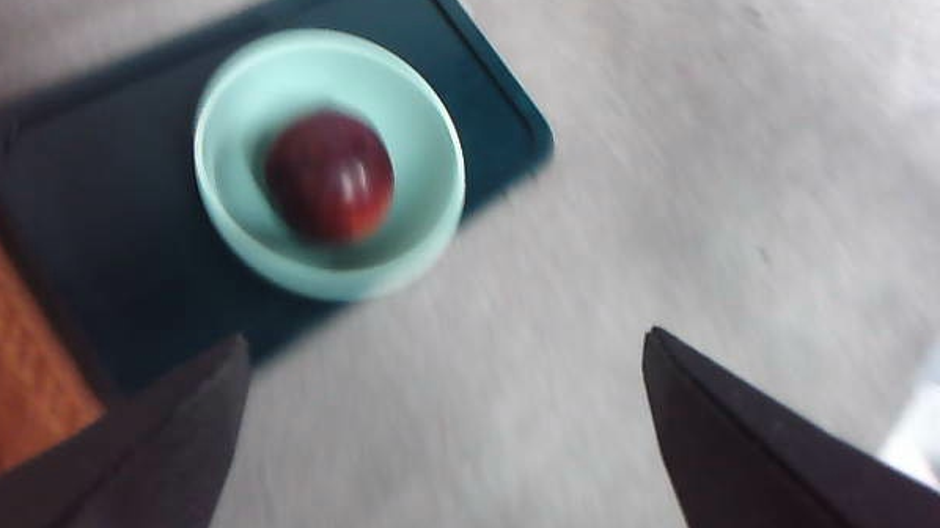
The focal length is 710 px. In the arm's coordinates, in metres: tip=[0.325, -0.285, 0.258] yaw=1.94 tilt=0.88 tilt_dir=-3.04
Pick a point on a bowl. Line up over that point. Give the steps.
Bowl: pixel (414, 102)
Where the gripper would land: (290, 478)
Offset right in the picture ≈ 0.036 m
Offset up in the picture ≈ 0.171 m
Picture right, in the arm's axes = (cos(yaw), sin(yaw)) = (cos(1.94), sin(1.94)) = (-0.361, 0.933)
Picture up, in the arm's axes = (-sin(yaw), cos(yaw)) = (-0.933, -0.361)
Move = offset right * picture right + offset up * picture up = 0.036 * (-0.361, 0.933) + 0.171 * (-0.933, -0.361) = (-0.173, -0.028) m
New position = tip + move = (0.325, -0.285) + (-0.173, -0.028) = (0.152, -0.313) m
Length of the move = sqrt((-0.173)^2 + (-0.028)^2) = 0.175 m
Lined up to begin with (within 0.02 m)? 0.175 >= 0.02, so no
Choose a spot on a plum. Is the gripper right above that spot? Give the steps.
Plum: pixel (329, 178)
Where the gripper would land: (290, 478)
Offset right in the picture ≈ -0.003 m
Offset up in the picture ≈ 0.120 m
Picture right, in the arm's axes = (cos(yaw), sin(yaw)) = (cos(1.94), sin(1.94)) = (-0.361, 0.933)
Picture up, in the arm's axes = (-sin(yaw), cos(yaw)) = (-0.933, -0.361)
Move = offset right * picture right + offset up * picture up = -0.003 * (-0.361, 0.933) + 0.120 * (-0.933, -0.361) = (-0.111, -0.046) m
New position = tip + move = (0.325, -0.285) + (-0.111, -0.046) = (0.214, -0.331) m
Length of the move = sqrt((-0.111)^2 + (-0.046)^2) = 0.120 m
Lined up (within 0.02 m)? 0.120 >= 0.02, so no
